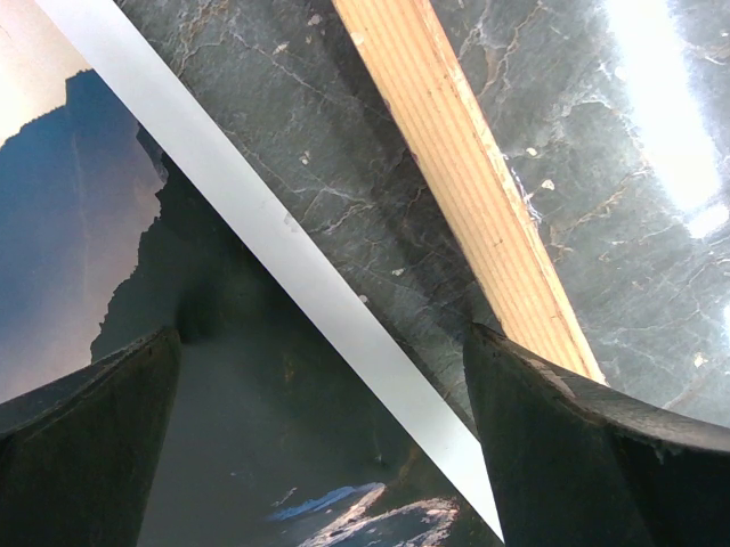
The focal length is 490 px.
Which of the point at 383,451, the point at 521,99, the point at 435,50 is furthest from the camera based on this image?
the point at 383,451

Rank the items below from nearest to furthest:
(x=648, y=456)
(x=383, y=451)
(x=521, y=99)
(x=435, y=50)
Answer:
(x=648, y=456), (x=435, y=50), (x=521, y=99), (x=383, y=451)

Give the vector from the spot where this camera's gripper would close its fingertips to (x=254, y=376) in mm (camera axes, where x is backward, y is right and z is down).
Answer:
(-10, -22, 15)

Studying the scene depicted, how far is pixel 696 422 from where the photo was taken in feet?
0.270

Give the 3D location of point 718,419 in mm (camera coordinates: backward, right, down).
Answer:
(-164, 111, 46)

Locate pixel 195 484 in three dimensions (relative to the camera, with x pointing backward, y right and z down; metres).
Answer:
(-0.174, -0.062, 0.077)

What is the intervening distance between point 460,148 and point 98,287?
4.54 inches

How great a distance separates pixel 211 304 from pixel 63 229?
0.164 feet

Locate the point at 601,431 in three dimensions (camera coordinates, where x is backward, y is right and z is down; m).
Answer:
(-0.078, 0.036, 0.024)

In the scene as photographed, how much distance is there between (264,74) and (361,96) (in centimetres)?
2.6

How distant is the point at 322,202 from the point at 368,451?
86mm

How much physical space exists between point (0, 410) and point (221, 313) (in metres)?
0.072

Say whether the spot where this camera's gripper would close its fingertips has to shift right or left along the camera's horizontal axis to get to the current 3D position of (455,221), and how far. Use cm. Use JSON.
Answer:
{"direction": "right", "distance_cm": 3.5}

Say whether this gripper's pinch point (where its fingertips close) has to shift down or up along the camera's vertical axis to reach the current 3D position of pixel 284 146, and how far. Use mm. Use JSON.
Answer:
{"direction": "up", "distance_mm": 54}

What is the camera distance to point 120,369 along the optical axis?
0.103 metres

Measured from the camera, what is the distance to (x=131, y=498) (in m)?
0.108

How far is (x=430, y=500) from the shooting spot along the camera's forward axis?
0.174 m

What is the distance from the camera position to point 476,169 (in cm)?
11.4

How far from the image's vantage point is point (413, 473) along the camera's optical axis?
0.170 meters

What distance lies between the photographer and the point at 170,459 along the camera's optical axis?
0.170 metres

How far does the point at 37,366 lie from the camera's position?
15.8 centimetres

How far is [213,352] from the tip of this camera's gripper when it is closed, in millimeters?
36

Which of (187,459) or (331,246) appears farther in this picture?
(187,459)

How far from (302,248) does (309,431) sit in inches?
2.55

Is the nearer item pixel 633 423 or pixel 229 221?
pixel 633 423

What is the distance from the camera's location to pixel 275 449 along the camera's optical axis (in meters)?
0.168

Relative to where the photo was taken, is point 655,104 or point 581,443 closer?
point 581,443
